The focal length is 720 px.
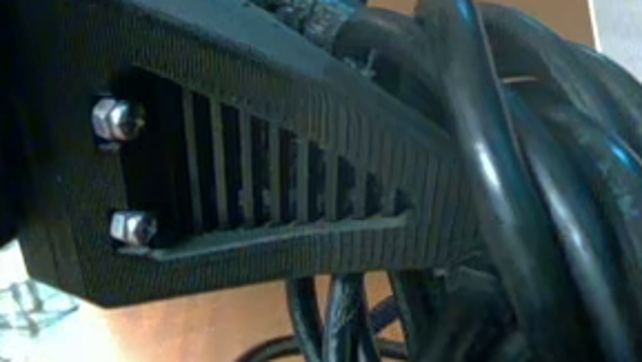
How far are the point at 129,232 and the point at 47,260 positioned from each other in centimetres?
2.0

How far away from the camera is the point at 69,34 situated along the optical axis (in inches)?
4.10

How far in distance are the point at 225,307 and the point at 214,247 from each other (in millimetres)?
739

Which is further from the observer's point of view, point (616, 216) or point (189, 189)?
point (189, 189)

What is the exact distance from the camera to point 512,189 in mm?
79

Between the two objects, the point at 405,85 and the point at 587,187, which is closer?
the point at 587,187

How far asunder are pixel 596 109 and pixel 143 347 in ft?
2.58

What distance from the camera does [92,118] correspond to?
11.1 cm

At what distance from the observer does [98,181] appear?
11.8cm

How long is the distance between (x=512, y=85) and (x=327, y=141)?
0.091 feet

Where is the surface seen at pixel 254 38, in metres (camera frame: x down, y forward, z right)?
(-0.020, 0.105, -0.009)

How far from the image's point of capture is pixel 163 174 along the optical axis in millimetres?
123

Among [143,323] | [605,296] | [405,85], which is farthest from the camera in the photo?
[143,323]

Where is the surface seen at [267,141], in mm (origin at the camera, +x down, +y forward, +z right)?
(-6, 113, -8)

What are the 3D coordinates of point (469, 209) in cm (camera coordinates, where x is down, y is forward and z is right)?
(0.4, 10.4, 2.2)

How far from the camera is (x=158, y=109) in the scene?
0.12m

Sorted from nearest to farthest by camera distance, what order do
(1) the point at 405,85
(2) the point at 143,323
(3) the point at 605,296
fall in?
1. (3) the point at 605,296
2. (1) the point at 405,85
3. (2) the point at 143,323

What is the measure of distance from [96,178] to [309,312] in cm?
4.7

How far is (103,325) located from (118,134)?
2.769 ft

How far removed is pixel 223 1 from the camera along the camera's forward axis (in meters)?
0.11

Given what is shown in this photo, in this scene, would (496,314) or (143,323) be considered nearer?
(496,314)

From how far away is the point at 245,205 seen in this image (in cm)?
12.2

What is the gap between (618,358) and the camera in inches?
2.90
